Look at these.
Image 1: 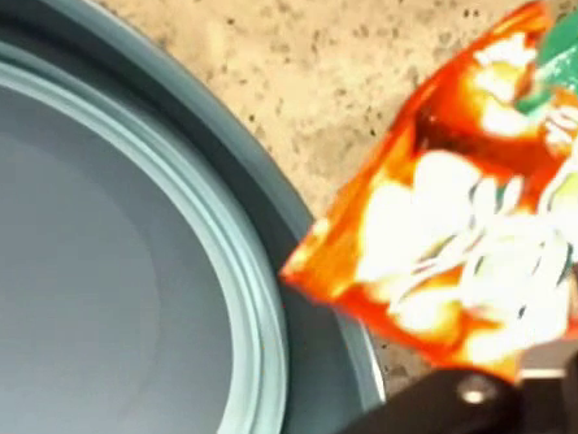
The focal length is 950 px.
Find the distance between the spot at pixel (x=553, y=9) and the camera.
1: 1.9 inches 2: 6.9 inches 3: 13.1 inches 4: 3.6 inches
3

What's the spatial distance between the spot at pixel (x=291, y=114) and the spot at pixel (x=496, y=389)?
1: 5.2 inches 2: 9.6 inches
2

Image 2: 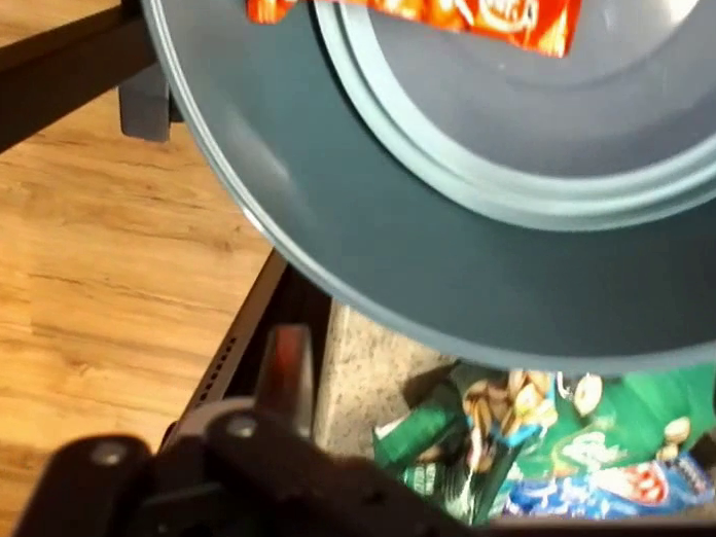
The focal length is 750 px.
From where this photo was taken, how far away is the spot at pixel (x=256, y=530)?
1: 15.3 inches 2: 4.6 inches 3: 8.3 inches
2

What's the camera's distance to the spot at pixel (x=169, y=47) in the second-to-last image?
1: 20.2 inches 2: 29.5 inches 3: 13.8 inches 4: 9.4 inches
3

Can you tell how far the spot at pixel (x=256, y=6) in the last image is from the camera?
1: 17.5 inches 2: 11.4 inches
2

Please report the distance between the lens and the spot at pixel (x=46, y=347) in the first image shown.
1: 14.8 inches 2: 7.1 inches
1

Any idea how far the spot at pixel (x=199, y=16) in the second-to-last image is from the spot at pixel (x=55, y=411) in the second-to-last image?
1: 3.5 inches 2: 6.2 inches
2

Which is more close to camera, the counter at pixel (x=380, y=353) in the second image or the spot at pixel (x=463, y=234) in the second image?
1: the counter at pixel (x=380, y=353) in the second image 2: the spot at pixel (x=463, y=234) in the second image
2

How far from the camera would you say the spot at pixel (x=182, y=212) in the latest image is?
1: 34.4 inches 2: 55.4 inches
2

